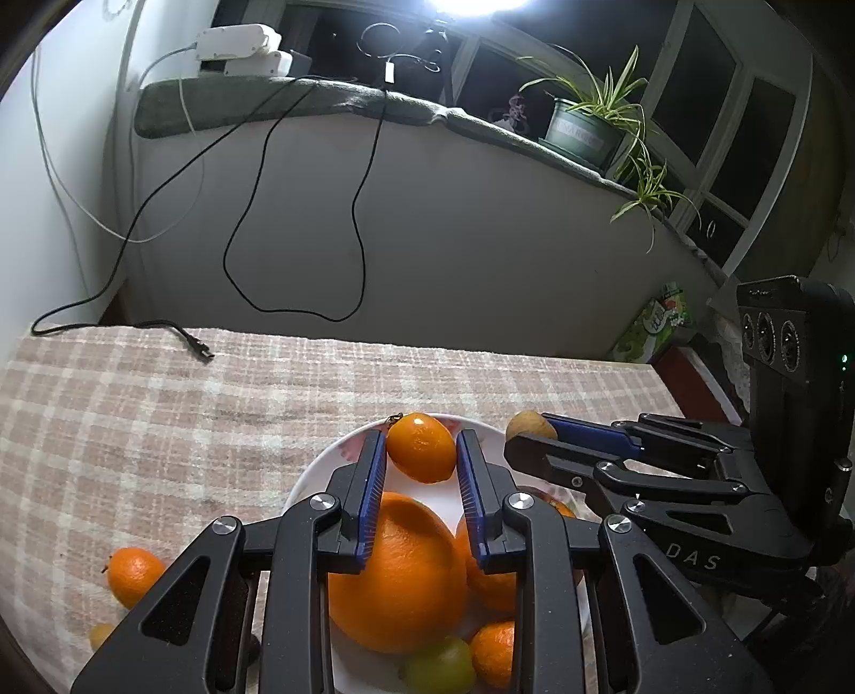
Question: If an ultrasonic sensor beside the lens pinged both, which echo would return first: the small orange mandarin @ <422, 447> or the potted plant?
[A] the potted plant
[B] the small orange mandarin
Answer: B

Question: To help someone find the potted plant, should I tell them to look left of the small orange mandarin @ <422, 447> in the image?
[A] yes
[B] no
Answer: B

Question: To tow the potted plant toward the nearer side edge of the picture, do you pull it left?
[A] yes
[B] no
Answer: B

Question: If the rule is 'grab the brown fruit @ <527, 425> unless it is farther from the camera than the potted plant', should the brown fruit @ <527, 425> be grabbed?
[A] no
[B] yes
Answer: B

